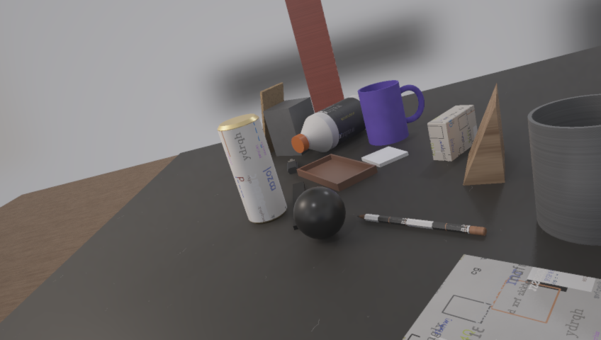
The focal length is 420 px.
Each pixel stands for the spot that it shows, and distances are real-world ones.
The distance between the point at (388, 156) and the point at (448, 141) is 10.1 centimeters.
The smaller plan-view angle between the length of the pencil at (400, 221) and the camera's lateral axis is 40°.
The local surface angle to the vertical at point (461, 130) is 0°.
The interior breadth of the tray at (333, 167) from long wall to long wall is 6.1 centimeters.
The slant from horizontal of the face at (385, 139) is 90°.
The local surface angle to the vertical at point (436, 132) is 0°.
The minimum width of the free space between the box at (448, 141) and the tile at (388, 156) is 4.9 centimeters.
